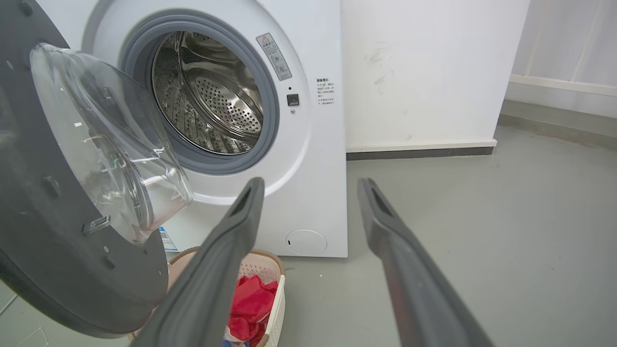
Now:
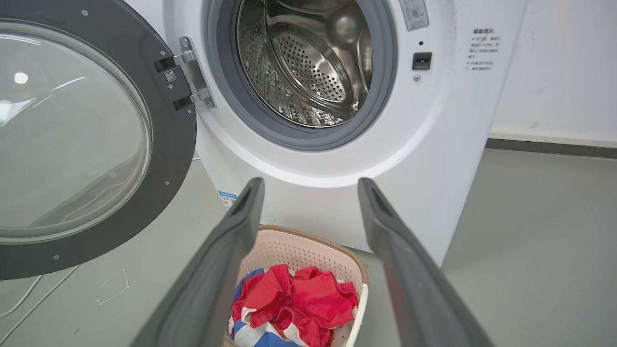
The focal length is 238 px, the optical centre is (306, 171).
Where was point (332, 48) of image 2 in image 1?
[243, 89]
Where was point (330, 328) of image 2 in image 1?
[258, 322]
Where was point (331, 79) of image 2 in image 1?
[247, 114]
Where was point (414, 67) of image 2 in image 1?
[289, 104]
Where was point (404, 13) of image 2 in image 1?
[274, 69]
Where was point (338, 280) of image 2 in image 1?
[265, 282]
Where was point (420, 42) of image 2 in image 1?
[289, 87]
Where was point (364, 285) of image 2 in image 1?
[282, 276]
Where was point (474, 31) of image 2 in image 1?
[317, 80]
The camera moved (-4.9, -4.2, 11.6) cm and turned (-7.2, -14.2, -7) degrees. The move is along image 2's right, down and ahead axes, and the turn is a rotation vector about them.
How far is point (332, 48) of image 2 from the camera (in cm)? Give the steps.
Same point in image 1: (243, 89)
Lens distortion: small
Corrected for the turn = (243, 89) rotated by (7.2, 14.2, 7) degrees = (314, 53)
Parallax in x = 314 - 332 = -18 px
Pixels from centre = 314 - 306 = 8 px
Depth = (focal length × move right - pixels from centre × move ahead) / parallax = (238 × (-4.9) - 8 × 11.6) / (-18) = (-1166.2 - 92.8) / (-18) = -1259 / (-18) = 69.9 cm
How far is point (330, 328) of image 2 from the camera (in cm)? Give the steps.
Same point in image 1: (258, 322)
Lens distortion: small
Corrected for the turn = (258, 322) rotated by (7.2, 14.2, 7) degrees = (304, 277)
Parallax in y = 277 - 328 = -51 px
Pixels from centre = 277 - 171 = 106 px
Depth = (focal length × move down - pixels from centre × move ahead) / parallax = (238 × (-4.2) - 106 × 11.6) / (-51) = (-999.6 - 1229.6) / (-51) = -2229.2 / (-51) = 43.7 cm
